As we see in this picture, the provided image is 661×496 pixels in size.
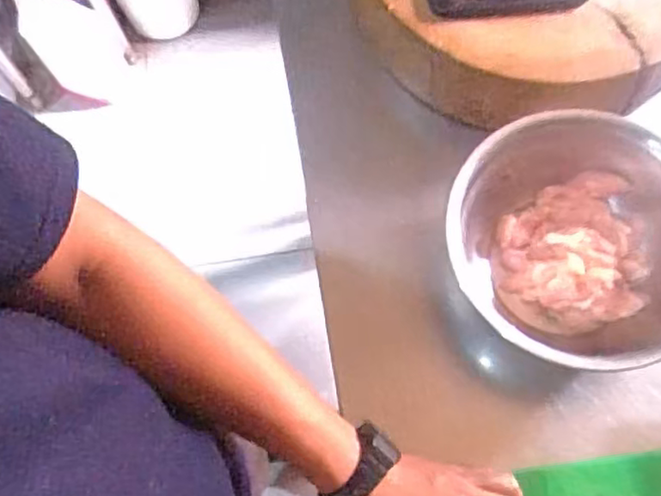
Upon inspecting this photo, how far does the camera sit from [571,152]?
0.613 meters

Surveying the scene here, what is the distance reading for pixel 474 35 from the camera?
634 millimetres

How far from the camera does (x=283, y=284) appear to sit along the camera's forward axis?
158.2 cm

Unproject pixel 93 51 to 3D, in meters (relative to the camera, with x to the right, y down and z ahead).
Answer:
(-0.584, -0.487, 1.655)

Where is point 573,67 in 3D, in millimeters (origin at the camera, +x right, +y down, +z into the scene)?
(234, -174, 612)

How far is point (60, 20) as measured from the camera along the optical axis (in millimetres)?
1567

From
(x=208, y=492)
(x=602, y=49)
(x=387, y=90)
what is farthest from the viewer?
(x=387, y=90)

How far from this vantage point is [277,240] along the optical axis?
5.422ft

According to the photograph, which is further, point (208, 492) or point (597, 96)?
point (597, 96)

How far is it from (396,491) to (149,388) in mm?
194

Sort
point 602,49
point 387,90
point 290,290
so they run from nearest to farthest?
point 602,49
point 387,90
point 290,290

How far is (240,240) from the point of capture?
5.529 feet

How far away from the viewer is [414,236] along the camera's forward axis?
26.40 inches

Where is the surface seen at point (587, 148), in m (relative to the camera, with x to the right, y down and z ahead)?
(0.246, -0.095, 0.606)

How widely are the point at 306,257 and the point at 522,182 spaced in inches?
38.08

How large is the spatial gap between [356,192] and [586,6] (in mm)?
297

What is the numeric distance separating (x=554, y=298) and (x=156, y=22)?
1.421 meters

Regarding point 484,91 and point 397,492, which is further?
point 484,91

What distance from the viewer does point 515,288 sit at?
61.0 centimetres

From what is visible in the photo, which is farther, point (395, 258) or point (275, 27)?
point (275, 27)

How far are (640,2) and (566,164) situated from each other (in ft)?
0.575

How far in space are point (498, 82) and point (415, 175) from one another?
0.126 metres

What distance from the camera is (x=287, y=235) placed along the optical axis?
1636mm
